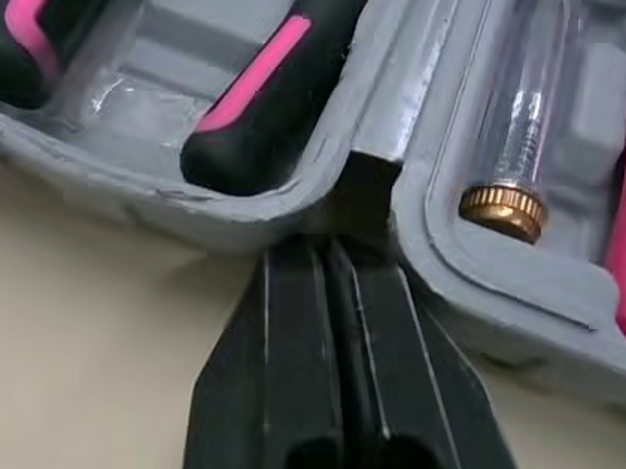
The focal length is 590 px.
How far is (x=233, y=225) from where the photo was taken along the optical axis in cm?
8.0

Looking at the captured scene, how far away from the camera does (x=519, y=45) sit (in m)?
0.11

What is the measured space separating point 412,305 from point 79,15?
7.2cm

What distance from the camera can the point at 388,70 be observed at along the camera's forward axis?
0.09 metres

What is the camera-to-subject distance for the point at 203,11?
0.10 m

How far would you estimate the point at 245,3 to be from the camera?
105mm

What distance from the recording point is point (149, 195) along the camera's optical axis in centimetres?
8.2

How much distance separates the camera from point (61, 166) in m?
0.09

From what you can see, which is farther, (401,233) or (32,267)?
(32,267)

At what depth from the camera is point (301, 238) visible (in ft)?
0.26

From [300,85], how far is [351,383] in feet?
0.17

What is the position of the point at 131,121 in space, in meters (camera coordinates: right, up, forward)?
(-0.031, 0.020, 0.101)

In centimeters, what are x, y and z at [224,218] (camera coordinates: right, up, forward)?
(-1.2, 0.2, 7.9)

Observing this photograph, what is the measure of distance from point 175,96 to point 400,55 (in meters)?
0.04

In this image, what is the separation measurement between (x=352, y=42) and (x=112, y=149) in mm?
44
